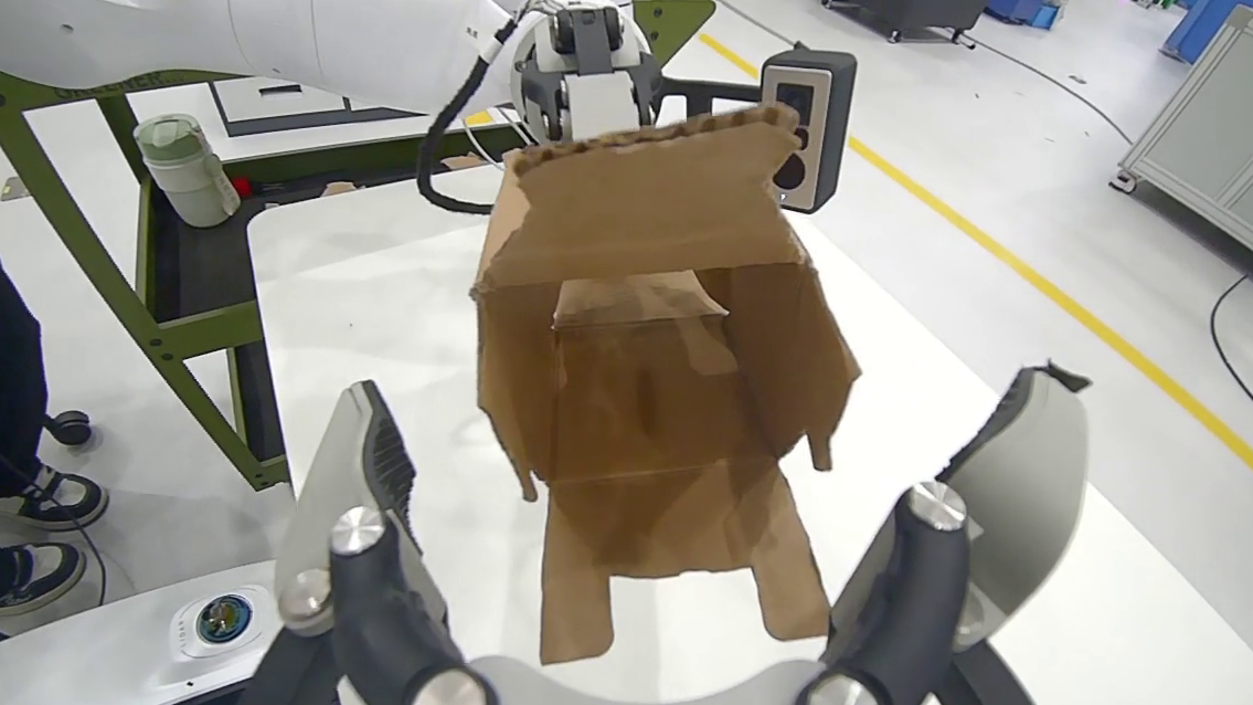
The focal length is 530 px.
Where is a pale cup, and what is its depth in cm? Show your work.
Location: (184, 165)
Edge pixels: (156, 117), (217, 225)
Apparent size = √((217 - 156)² + (225 - 117)²) = 124 px
Physical size ≈ 15.4 cm
Distance = focal length · physical size / apparent size = 530 · 15.4 / 124 = 65.8 cm
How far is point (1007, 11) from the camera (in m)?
4.176
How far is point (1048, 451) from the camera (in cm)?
8.0
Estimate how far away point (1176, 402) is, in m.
1.520
